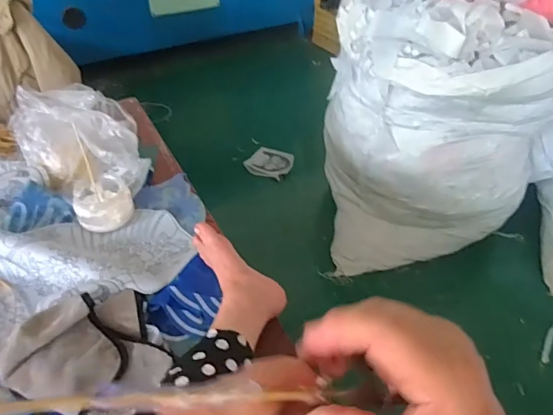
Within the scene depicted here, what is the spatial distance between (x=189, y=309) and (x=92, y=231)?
0.289 m

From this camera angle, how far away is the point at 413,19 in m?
1.305

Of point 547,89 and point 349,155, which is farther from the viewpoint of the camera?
point 349,155

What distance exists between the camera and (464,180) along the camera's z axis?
143.9 centimetres

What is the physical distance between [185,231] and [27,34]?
0.988 meters

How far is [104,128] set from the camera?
991mm

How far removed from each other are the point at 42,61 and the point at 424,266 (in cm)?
151.5

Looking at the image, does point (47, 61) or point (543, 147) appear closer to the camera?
point (47, 61)

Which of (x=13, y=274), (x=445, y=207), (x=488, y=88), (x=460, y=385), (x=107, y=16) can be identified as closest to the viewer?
(x=460, y=385)

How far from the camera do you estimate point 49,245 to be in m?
0.824

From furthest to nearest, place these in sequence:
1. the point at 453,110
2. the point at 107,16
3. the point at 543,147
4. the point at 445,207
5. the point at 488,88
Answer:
the point at 107,16 → the point at 543,147 → the point at 445,207 → the point at 453,110 → the point at 488,88

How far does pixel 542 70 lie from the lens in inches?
46.51

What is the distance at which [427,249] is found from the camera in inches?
65.47

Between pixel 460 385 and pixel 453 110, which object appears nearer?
pixel 460 385

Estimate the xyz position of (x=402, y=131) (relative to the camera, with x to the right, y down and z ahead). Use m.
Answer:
(0.384, -0.230, 1.384)

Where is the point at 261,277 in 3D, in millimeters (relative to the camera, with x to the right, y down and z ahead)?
(-24, 116, 751)

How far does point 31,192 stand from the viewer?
35.74 inches

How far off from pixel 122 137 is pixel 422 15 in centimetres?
89.8

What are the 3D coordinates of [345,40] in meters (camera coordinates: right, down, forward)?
(0.220, -0.536, 1.454)

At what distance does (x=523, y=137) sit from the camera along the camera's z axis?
144.6 cm

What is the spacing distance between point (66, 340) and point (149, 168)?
45.8cm

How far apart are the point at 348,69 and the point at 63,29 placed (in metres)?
1.821

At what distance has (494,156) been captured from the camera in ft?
4.697
